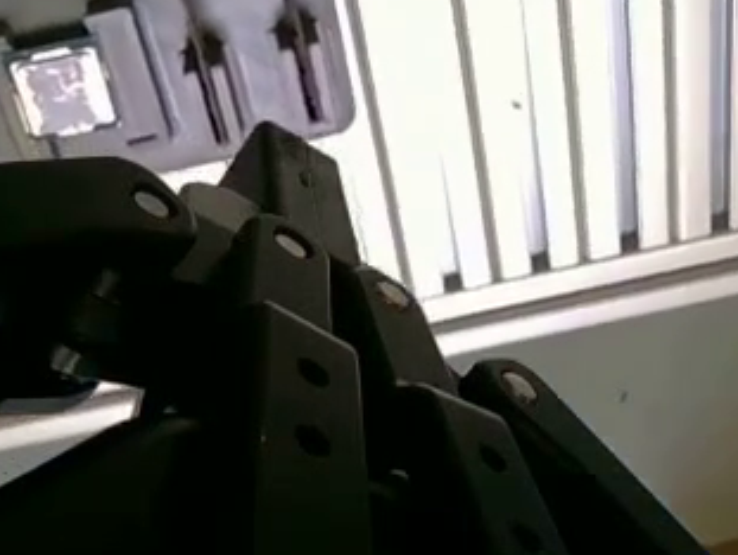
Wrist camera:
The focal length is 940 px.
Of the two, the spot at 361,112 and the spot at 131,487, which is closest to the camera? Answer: That's the spot at 131,487.
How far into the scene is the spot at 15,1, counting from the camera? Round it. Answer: The spot at 15,1 sits about 13 inches away.
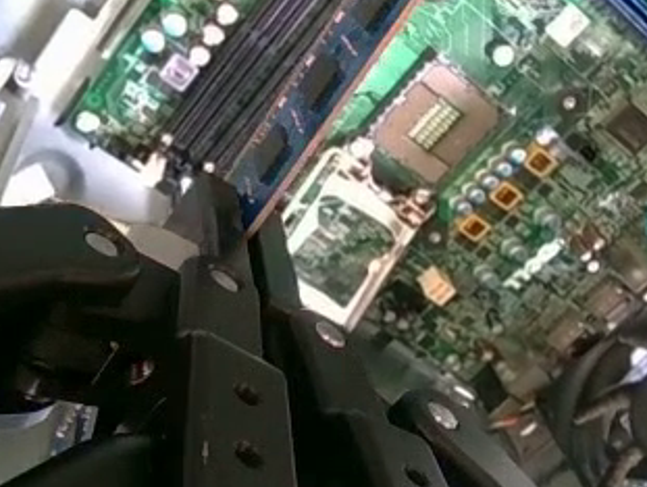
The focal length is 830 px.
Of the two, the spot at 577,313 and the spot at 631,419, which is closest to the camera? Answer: That's the spot at 631,419.
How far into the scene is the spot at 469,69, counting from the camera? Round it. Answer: The spot at 469,69 sits about 13 inches away.
